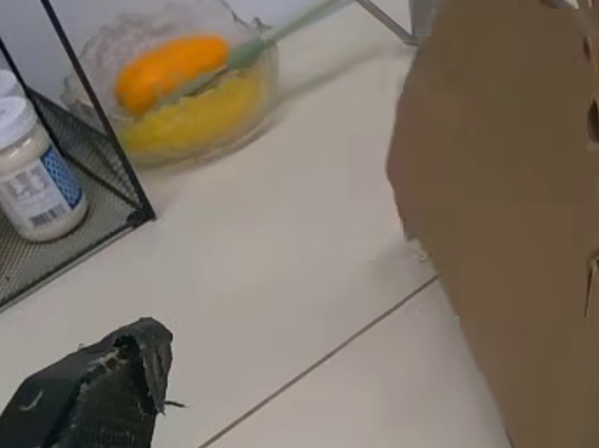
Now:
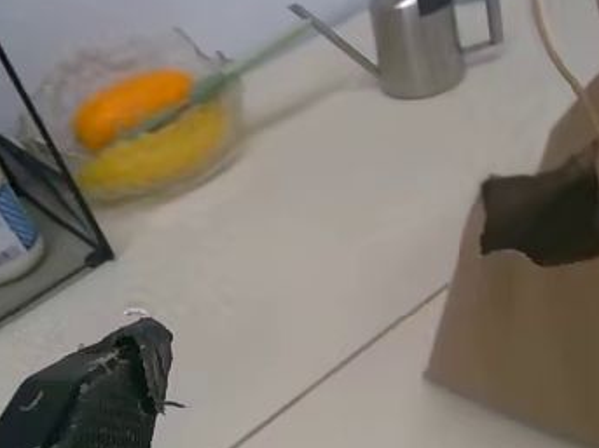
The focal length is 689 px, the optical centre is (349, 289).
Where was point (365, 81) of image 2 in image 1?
[400, 49]
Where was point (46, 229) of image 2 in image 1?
[89, 189]
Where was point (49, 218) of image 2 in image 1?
[92, 179]
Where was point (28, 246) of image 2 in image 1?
[73, 205]
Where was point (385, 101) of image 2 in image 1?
hidden
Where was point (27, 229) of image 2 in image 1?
[71, 188]
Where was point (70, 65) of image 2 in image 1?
[112, 29]
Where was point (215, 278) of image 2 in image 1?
[251, 239]
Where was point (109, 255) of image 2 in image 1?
[150, 215]
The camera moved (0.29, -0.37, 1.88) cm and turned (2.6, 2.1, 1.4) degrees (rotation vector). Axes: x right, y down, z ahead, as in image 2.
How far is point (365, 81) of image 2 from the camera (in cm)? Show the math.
In image 1: (400, 49)
Lens distortion: small
Corrected for the turn = (400, 49) rotated by (-2.6, -2.1, -1.4) degrees = (369, 83)
Disparity in x = 369 - 365 = 4 px, too small to triangulate
Depth ≈ 64.5 cm
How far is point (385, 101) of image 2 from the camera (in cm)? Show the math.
In image 1: hidden, so can't triangulate
Depth ≈ 60.4 cm
